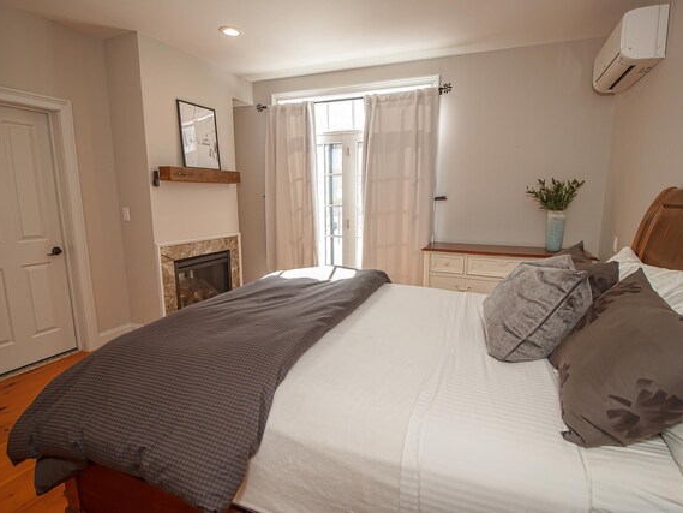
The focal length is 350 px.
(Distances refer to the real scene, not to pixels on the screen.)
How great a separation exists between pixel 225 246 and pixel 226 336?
2.60m

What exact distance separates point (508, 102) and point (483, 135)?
0.33m

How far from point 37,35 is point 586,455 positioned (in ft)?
13.0

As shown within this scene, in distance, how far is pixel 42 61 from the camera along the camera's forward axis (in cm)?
266

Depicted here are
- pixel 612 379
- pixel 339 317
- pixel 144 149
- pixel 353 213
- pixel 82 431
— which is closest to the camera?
pixel 612 379

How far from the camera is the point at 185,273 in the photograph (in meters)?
3.46

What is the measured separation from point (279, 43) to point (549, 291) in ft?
9.78

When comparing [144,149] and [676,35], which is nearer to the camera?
[676,35]

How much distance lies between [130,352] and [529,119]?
3410 millimetres

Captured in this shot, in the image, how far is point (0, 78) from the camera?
2.45 metres

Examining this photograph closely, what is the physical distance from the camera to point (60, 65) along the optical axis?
2.77 meters

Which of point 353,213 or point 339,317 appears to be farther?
point 353,213

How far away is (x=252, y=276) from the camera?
443cm

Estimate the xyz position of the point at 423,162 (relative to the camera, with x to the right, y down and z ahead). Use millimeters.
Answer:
(795, -908, 3344)

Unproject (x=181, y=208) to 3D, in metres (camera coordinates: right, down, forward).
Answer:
(-1.50, -0.45, 3.32)

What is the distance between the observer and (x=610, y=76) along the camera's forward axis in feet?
7.76

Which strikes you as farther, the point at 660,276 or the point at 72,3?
the point at 72,3

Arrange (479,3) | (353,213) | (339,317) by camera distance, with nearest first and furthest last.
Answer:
(339,317) → (479,3) → (353,213)

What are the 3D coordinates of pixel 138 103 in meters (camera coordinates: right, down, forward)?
(-1.69, -1.27, 2.95)

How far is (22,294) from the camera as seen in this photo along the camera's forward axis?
271cm

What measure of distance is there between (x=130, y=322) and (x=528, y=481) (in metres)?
3.57

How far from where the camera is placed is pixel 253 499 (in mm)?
1060

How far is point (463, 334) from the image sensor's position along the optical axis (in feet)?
5.02
